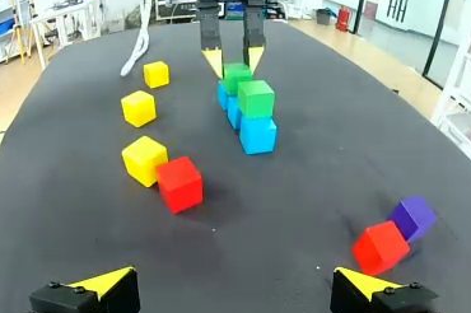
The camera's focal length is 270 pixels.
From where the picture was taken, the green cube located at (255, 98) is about twenty-five centimetres away.
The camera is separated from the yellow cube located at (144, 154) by twenty-two centimetres.
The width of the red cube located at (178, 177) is three centimetres.
